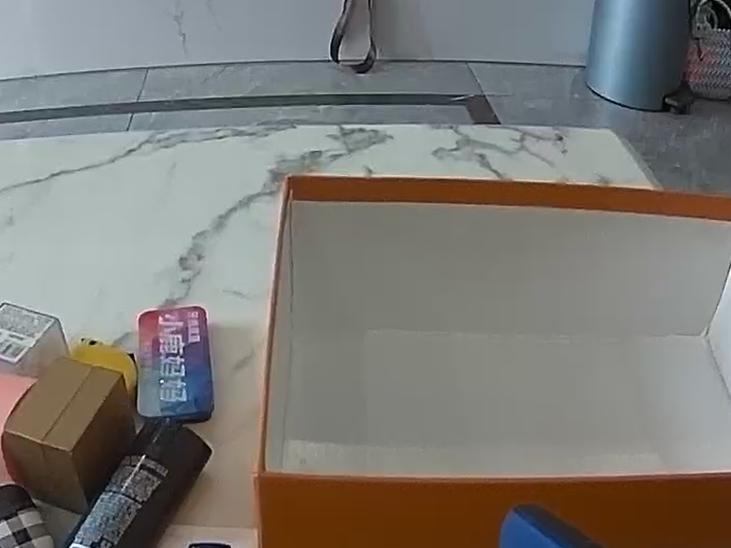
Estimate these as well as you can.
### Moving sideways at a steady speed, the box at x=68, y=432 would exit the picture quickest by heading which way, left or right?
left

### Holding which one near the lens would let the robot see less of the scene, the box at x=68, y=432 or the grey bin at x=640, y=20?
the grey bin

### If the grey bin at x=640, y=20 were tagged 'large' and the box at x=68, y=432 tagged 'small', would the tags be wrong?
no

